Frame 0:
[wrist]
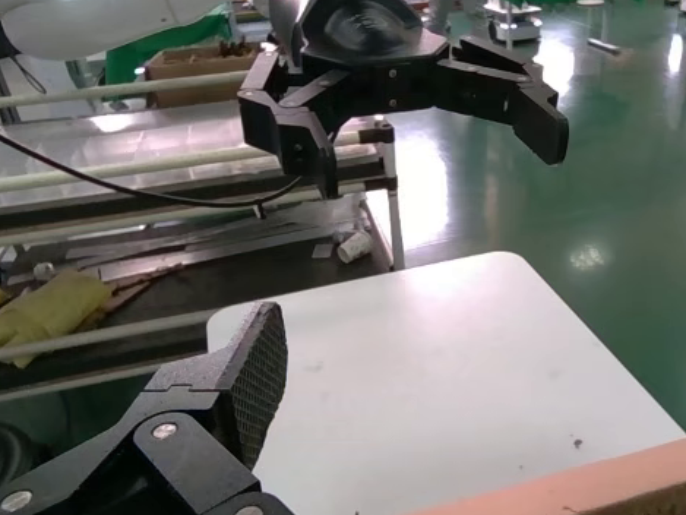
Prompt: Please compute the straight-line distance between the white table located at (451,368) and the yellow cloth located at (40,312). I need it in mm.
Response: 1127

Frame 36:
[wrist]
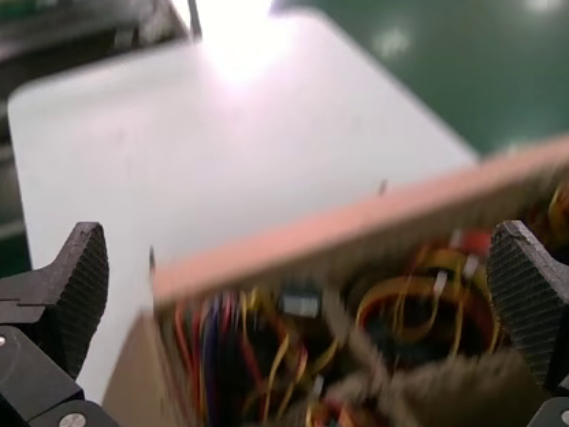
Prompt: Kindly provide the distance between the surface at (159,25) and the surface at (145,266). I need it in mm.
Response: 1228

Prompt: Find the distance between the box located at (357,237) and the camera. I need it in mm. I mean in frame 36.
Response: 352

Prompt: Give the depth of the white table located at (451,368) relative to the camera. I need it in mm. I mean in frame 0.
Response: 933

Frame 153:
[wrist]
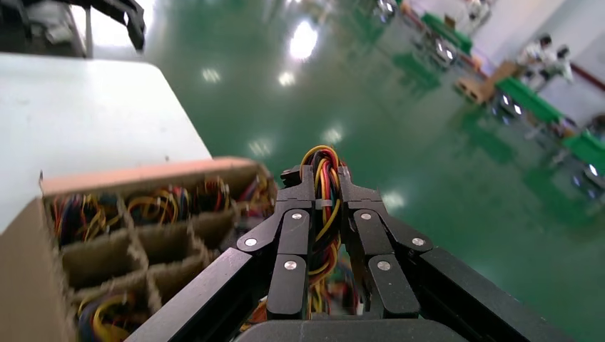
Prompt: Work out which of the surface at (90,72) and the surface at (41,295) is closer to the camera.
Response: surface at (41,295)

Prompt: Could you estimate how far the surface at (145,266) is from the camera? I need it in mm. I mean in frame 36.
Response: 705

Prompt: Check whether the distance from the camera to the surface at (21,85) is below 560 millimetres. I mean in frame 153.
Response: No.

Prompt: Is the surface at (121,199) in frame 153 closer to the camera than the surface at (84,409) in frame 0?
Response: Yes.

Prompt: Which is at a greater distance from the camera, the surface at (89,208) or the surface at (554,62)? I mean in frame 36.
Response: surface at (554,62)

